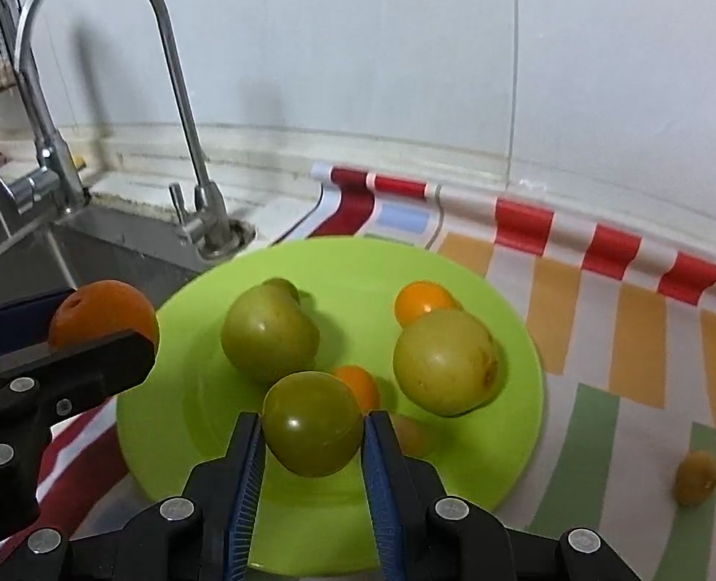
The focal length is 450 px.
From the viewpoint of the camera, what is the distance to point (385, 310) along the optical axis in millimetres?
271

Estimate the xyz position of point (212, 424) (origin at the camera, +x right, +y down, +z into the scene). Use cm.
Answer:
(-7.2, 6.7, 20.8)

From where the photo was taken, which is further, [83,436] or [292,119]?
[292,119]

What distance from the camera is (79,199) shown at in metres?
0.47

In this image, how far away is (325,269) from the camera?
29.3cm

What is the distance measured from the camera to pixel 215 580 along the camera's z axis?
6.1 centimetres

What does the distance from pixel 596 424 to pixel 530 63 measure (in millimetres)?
225

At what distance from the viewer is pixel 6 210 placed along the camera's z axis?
1.744 feet

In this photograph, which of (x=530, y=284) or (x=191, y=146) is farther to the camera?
(x=191, y=146)

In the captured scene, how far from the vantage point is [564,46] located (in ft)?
0.78

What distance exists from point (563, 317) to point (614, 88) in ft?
0.51

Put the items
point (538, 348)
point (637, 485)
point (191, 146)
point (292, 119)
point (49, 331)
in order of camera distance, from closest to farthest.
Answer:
point (49, 331) → point (637, 485) → point (538, 348) → point (191, 146) → point (292, 119)

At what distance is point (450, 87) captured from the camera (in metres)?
0.30

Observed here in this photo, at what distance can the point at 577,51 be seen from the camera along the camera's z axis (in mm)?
236

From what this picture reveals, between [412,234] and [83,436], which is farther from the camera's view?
[412,234]

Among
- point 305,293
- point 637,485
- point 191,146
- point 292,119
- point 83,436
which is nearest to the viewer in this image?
point 637,485

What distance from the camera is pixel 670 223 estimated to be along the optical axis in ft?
0.87

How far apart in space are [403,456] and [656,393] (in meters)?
0.20

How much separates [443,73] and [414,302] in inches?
6.85

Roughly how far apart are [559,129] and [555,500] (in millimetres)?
234

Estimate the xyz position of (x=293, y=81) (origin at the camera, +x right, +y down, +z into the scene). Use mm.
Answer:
(-52, -179, 351)

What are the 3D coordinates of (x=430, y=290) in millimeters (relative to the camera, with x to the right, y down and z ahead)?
(39, 0, 239)

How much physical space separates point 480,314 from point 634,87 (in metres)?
0.18
